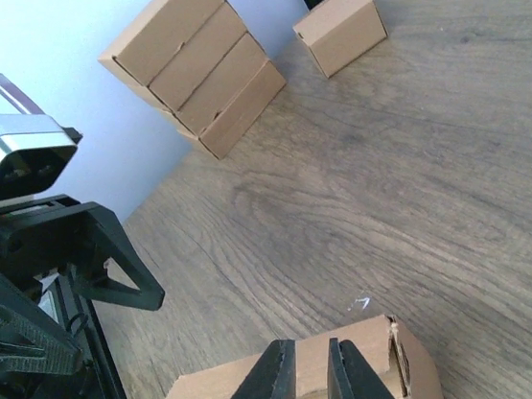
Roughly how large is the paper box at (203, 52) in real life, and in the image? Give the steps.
True size ≈ 17.5 cm
Edges: (161, 99), (237, 15)
Apparent size = sqrt((237 - 161)^2 + (99 - 15)^2) = 113 px
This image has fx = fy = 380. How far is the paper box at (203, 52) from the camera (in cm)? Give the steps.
Depth = focal length * true size / apparent size = 380 * 17.5 / 113 = 58.8 cm
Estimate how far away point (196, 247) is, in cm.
52.9
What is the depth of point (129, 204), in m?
0.742
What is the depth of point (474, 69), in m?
0.440
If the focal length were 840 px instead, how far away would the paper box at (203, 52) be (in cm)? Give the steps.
Depth = focal length * true size / apparent size = 840 * 17.5 / 113 = 130.1 cm
